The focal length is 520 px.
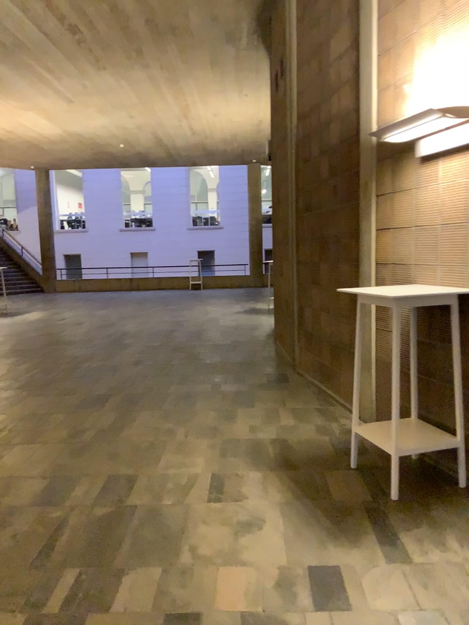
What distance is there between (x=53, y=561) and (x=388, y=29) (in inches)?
154

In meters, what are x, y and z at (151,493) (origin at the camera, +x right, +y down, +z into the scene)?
(-0.49, 1.11, 3.09)

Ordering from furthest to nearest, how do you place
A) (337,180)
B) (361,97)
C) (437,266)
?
(337,180), (361,97), (437,266)

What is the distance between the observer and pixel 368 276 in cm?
405

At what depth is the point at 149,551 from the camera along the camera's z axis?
98.4 inches

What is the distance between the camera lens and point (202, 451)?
3.71 meters

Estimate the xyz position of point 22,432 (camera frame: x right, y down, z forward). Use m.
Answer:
(-1.70, 1.02, 4.17)

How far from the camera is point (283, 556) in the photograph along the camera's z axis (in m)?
2.44

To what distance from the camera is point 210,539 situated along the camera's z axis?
2592 mm

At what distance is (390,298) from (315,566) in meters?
1.47

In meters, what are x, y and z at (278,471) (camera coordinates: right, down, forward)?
(0.29, 1.07, 3.36)

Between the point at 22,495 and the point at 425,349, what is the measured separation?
2688mm

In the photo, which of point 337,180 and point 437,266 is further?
point 337,180

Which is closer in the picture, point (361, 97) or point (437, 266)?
point (437, 266)

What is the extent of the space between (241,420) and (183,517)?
5.36 feet

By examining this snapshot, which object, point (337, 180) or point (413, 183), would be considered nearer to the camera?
point (413, 183)

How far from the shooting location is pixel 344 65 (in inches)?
172

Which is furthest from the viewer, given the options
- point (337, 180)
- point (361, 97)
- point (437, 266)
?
point (337, 180)

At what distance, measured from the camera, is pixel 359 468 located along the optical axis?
11.0ft

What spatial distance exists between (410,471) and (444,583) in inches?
44.5

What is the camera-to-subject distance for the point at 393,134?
10.3ft

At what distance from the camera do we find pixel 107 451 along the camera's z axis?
12.3 ft

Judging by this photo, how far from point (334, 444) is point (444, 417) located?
834 mm
